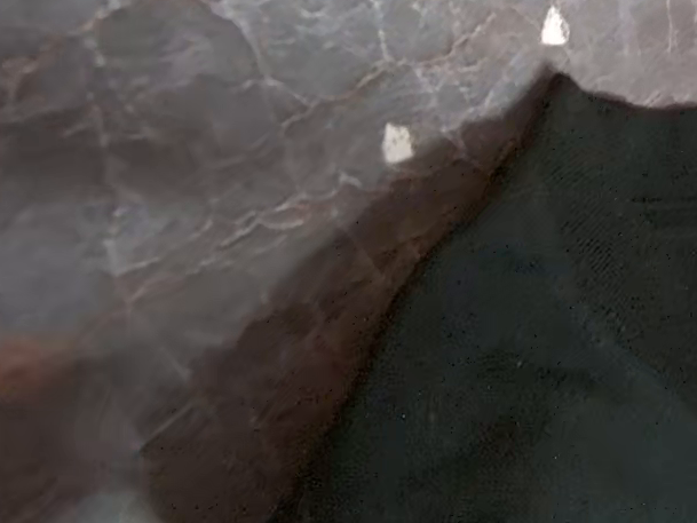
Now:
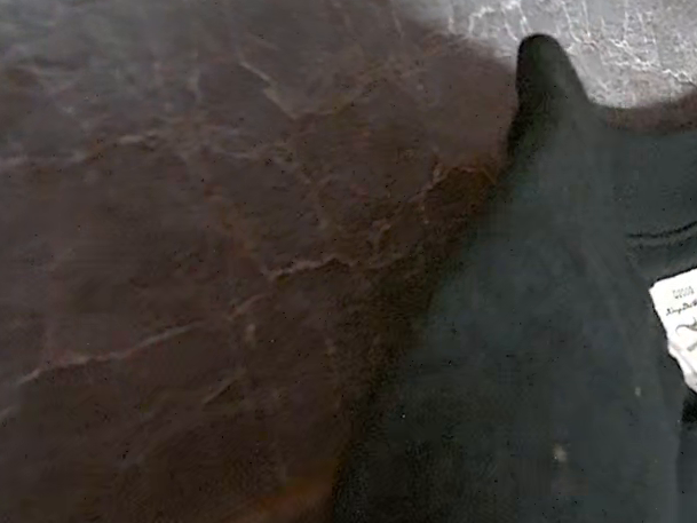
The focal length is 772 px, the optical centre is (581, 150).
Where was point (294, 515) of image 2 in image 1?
out of view
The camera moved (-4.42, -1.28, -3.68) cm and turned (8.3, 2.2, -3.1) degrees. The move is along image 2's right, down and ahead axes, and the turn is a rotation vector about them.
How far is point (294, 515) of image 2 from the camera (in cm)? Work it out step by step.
Same point in image 1: out of view, so can't triangulate
Depth by eye ≈ 12.3 cm
